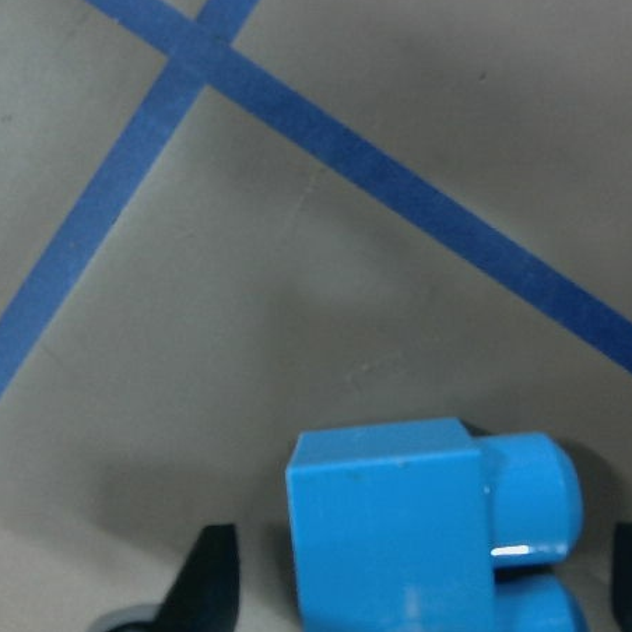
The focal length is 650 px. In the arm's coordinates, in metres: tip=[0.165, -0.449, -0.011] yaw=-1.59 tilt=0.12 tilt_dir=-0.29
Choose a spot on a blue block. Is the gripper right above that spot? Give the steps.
Blue block: pixel (408, 511)
Where the gripper would land: (430, 539)
Error right in the image: about -0.007 m
Error up in the image: about 0.020 m
Image right, in the arm's axes = (cos(yaw), sin(yaw)) = (cos(-1.59), sin(-1.59)) = (-0.019, -1.000)
Image up, in the arm's axes = (-sin(yaw), cos(yaw)) = (1.000, -0.019)
Move = error right * image right + error up * image up = -0.007 * (-0.019, -1.000) + 0.020 * (1.000, -0.019) = (0.020, 0.007) m
New position = tip + move = (0.165, -0.449) + (0.020, 0.007) = (0.185, -0.442) m
Length of the move = sqrt(0.020^2 + 0.007^2) = 0.021 m
Lined up (within 0.02 m)? 0.021 >= 0.02, so no
